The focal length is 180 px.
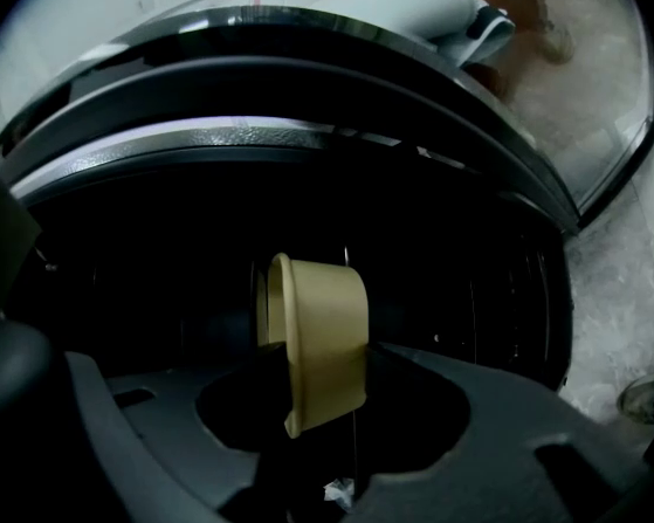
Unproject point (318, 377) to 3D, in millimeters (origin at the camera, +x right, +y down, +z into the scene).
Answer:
(-4, 59, 81)

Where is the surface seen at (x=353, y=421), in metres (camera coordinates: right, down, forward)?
(0.046, 0.286, 0.249)

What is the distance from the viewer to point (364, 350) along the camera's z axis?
93 millimetres

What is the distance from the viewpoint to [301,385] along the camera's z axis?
0.076 metres

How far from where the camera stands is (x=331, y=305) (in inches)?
3.66

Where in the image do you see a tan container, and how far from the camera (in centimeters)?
(324,314), 9.0 centimeters

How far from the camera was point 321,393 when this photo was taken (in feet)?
0.266

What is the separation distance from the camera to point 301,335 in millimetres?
81

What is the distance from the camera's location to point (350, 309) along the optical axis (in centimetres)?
9.6

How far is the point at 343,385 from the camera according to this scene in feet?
0.284

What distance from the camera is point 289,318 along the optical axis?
0.081 m
